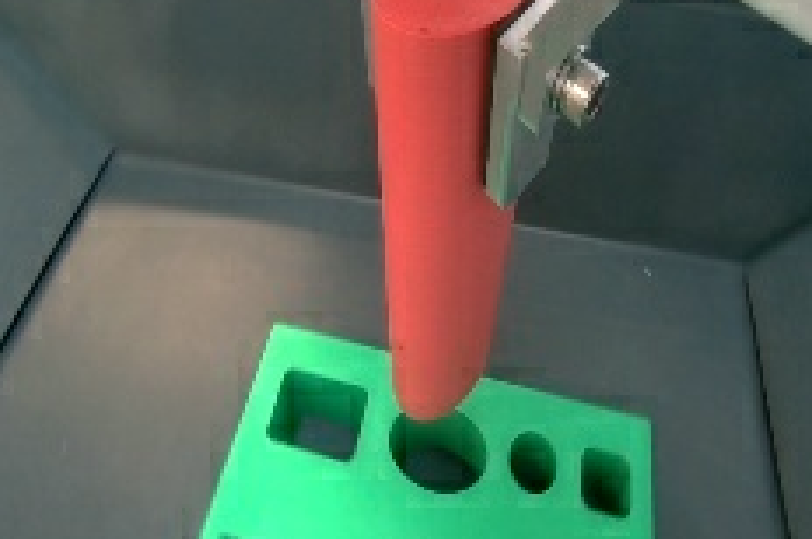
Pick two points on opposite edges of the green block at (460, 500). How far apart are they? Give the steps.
Physical span ≈ 23.2 cm
Edge pixels: (215, 500), (649, 500)
Span in the image = 649 − 215 = 434 px
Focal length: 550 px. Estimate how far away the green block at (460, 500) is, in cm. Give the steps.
Distance = focal length × physical span / span in the image = 550 × 23.2 / 434 = 29.4 cm
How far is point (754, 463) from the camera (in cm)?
34.7
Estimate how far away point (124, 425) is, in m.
0.36
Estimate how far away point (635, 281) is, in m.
0.41
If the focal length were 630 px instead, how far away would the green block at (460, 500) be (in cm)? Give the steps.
Distance = focal length × physical span / span in the image = 630 × 23.2 / 434 = 33.7 cm
